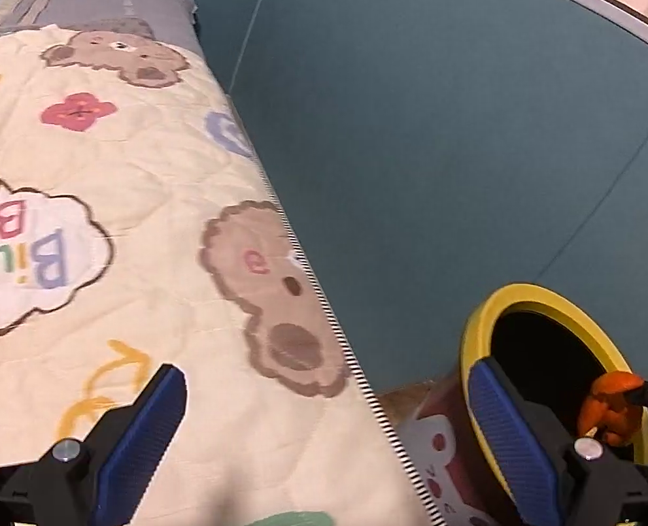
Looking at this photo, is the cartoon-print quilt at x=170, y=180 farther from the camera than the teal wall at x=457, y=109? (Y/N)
N.
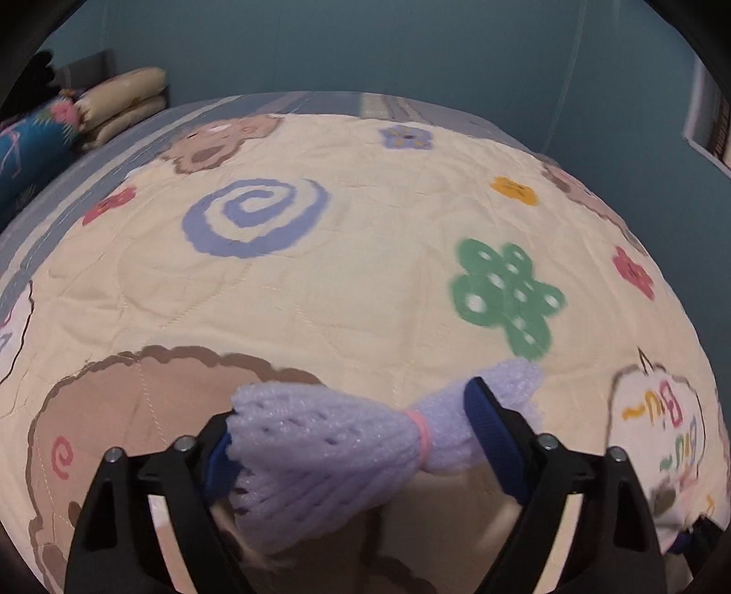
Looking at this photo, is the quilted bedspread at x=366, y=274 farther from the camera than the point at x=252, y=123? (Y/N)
N.
